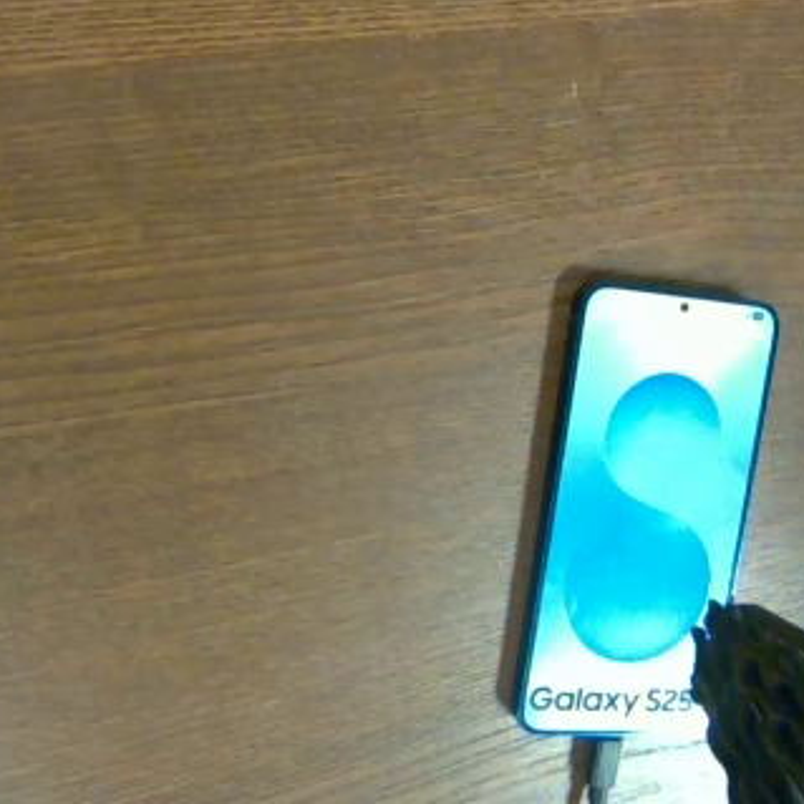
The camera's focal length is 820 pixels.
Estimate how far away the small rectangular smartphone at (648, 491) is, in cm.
28.9
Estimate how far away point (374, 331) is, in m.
0.266
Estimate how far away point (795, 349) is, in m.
0.299
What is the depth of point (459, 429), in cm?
27.5
